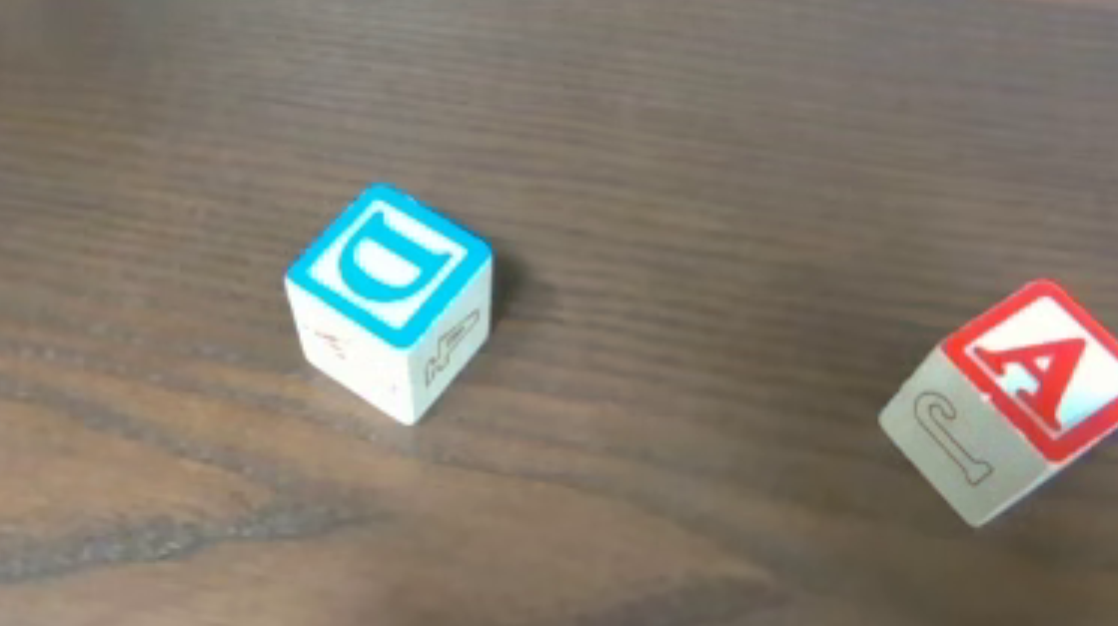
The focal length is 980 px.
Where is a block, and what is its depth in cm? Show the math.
Pixel: (1029, 381)
Endpoints: (962, 326), (1066, 465)
Span in the image = sqrt((1066 - 962)^2 + (465 - 326)^2) = 174 px
Real span: about 3.0 cm
Depth = focal length * real span / span in the image = 980 * 3.0 / 174 = 16.9 cm
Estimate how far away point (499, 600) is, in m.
0.184
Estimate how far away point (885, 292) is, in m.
0.213
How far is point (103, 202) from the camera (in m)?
0.226
